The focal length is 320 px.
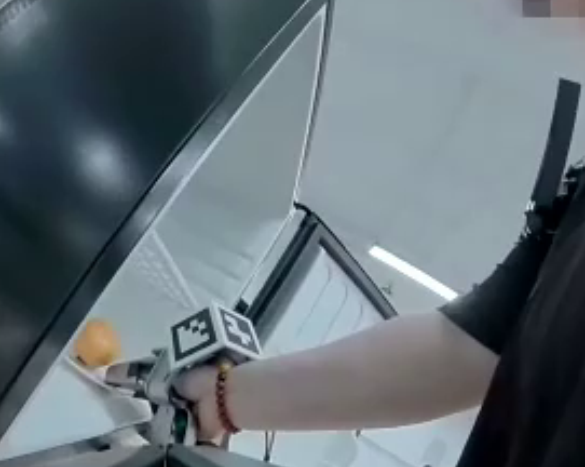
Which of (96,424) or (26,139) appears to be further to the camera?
(96,424)

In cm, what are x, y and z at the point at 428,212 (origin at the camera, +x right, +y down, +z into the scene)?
(156.8, -25.0, 398.2)

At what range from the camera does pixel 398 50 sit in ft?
9.172

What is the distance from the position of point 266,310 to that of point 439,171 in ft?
11.380

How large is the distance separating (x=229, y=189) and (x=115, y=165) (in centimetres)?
43.9

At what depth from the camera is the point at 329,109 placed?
11.471 ft

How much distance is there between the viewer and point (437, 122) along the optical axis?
3150 millimetres

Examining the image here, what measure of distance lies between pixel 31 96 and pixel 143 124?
10.2 centimetres

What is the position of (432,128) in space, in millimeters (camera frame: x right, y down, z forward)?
(1346, -977, 3219)

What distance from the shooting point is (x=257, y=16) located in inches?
8.78

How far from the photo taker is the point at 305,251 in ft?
1.934

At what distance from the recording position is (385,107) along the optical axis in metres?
3.254

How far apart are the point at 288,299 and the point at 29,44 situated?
49.9cm

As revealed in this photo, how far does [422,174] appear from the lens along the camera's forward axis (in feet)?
11.967

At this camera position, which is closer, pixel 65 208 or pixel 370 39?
pixel 65 208

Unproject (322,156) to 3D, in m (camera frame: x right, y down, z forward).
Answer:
(0.368, -0.891, 4.017)

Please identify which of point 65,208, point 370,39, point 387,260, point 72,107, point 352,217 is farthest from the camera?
point 352,217

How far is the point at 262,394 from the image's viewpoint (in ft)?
0.947

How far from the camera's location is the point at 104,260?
0.447 ft

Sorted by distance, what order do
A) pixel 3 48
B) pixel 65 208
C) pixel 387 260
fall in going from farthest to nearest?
1. pixel 387 260
2. pixel 3 48
3. pixel 65 208

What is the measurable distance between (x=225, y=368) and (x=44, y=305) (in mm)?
217

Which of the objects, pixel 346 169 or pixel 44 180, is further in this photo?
pixel 346 169

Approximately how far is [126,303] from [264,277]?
0.242 metres
